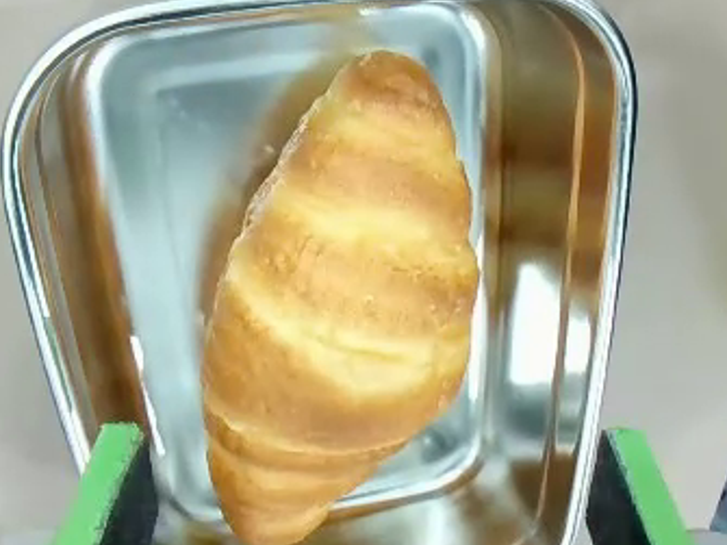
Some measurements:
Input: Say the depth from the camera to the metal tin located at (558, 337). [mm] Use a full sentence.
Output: The metal tin located at (558, 337) lies at roughly 202 mm from the camera.
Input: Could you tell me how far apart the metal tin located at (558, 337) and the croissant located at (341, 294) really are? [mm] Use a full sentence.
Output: From the metal tin located at (558, 337) to the croissant located at (341, 294) it is 64 mm.
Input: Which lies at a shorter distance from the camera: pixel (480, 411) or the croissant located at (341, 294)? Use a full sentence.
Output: From the camera's viewpoint, the closer of pixel (480, 411) and the croissant located at (341, 294) is the croissant located at (341, 294).
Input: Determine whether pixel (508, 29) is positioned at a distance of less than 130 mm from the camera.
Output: No
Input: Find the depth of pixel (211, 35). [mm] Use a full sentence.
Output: By my estimate, pixel (211, 35) is 181 mm from the camera.
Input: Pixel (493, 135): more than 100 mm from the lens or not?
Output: Yes
